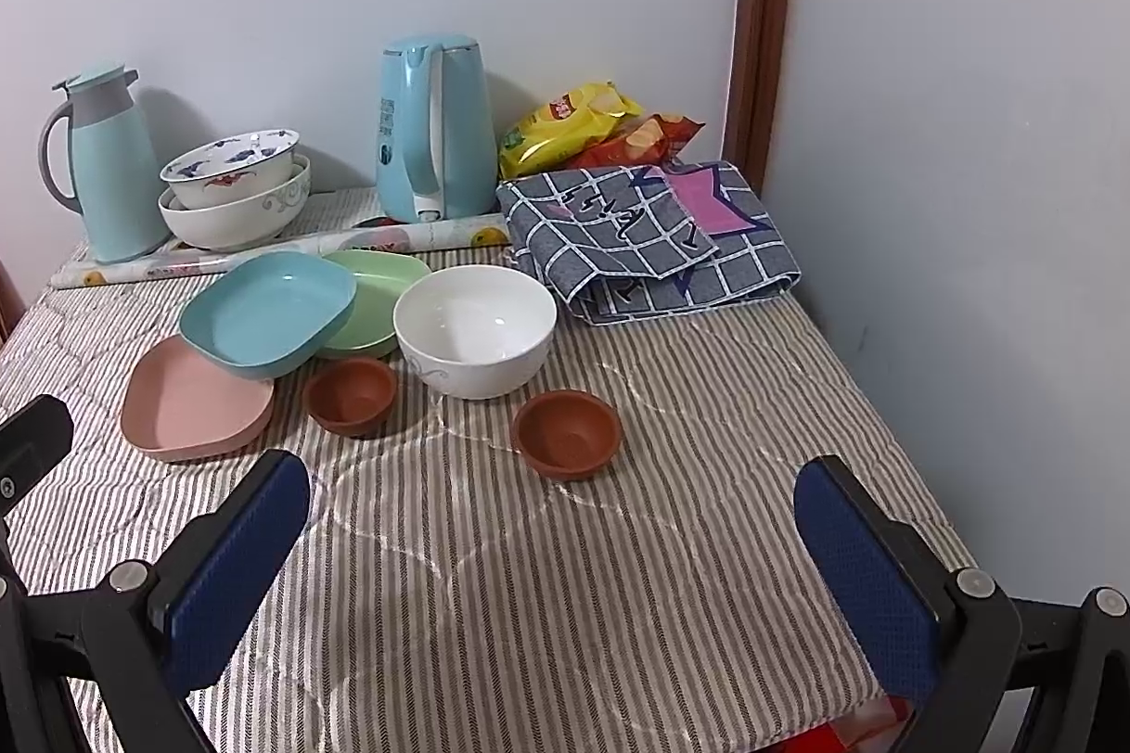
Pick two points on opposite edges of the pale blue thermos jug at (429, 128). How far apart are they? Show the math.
True span ≈ 12.8 cm
Endpoints: (378, 128), (494, 128)
Apparent span = 494 - 378 = 116 px
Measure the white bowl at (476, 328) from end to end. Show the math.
True span ≈ 11.8 cm
Endpoints: (395, 331), (553, 331)
Apparent span = 553 - 395 = 158 px
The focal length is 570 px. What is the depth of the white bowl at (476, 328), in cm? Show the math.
Distance from the camera = focal length · true span / apparent span = 570 · 11.8 / 158 = 42.6 cm
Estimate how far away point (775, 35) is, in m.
0.678
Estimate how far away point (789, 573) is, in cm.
30.7
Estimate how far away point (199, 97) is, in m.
0.623
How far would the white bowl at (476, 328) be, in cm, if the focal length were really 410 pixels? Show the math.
Distance from the camera = focal length · true span / apparent span = 410 · 11.8 / 158 = 30.6 cm
